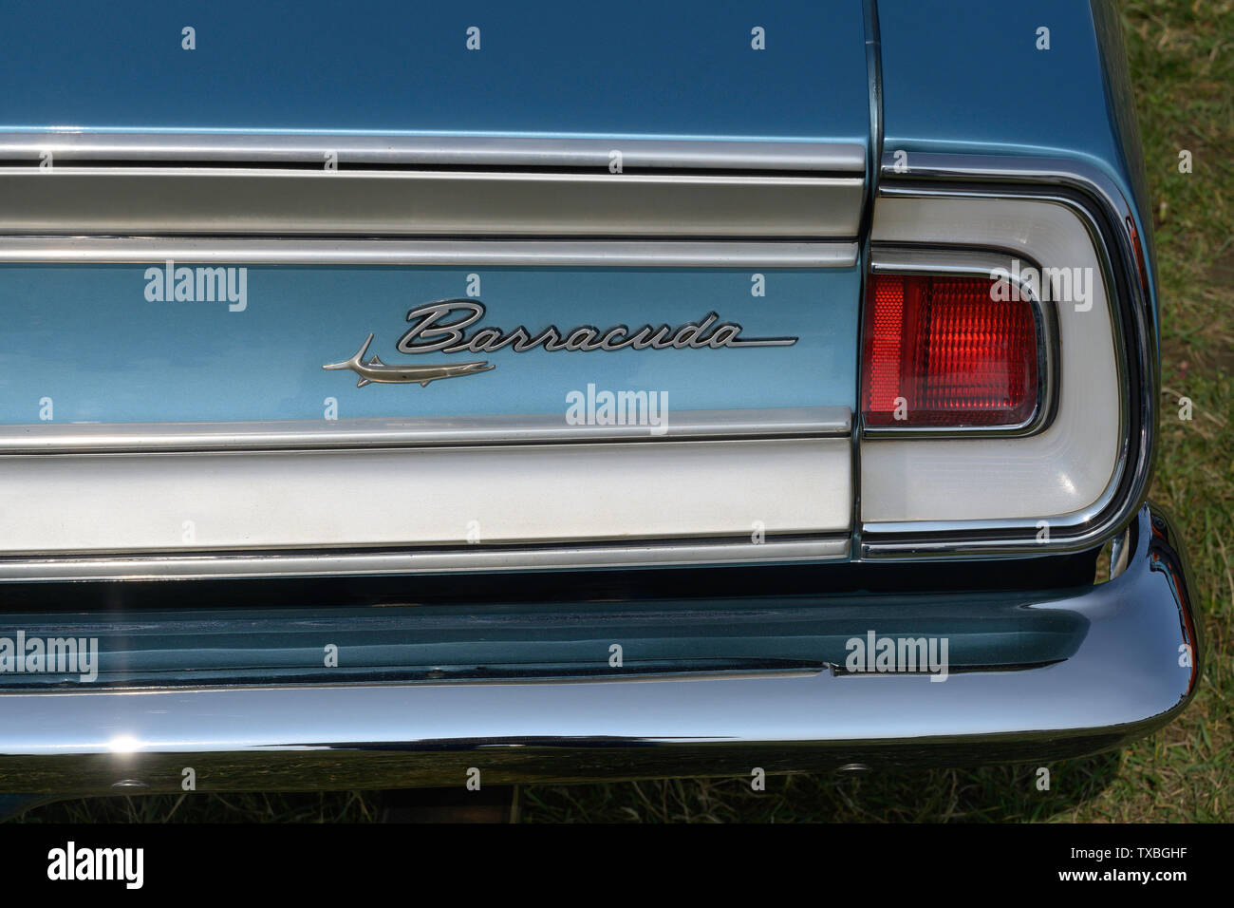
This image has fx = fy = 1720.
What's the range from the camera to the barracuda script emblem at (489, 340), in mm?
1121
Is the chrome molding at (1128, 346) less than 2000 millimeters from the camera?
yes
what is distance of the red tail light lens at (946, 353) to the camera
I need it in mm.
1156
Need depth of the surface at (879, 741) from the camera. I need it in mm.
1168
please estimate depth for the surface at (289, 173)
I need it in mm.
1063
Quick check: how far is the chrome molding at (1128, 346) from the barracuda script emblem at (489, 340), in mm?
425
